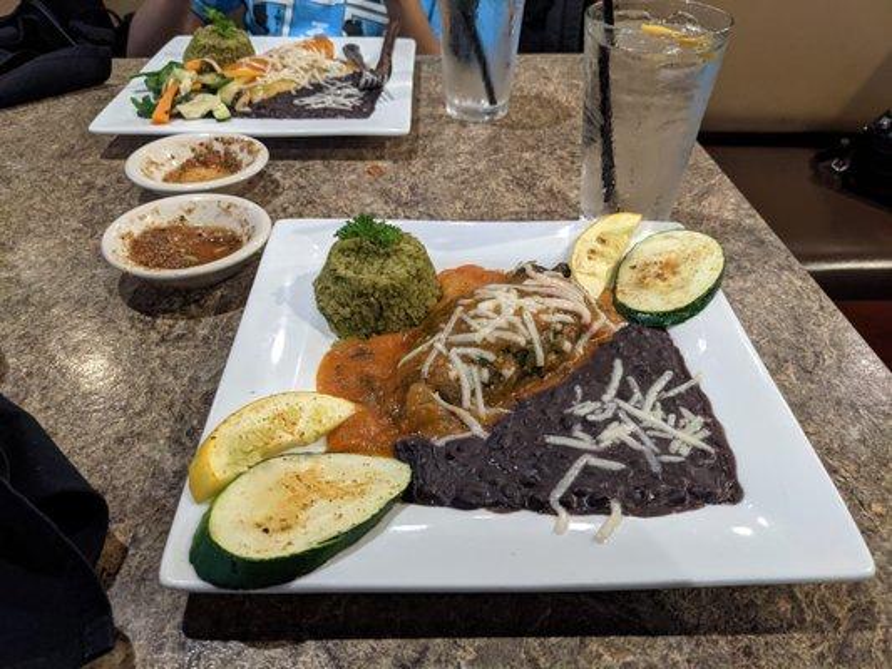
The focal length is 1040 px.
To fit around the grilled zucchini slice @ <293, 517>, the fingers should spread 4.7 cm.
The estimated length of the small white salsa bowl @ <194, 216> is 9.6 cm.
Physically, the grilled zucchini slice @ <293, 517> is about 9.4 cm in length.
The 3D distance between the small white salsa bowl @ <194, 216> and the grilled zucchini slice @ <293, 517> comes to 24.8 cm.
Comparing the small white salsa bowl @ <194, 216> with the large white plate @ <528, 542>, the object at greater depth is the small white salsa bowl.
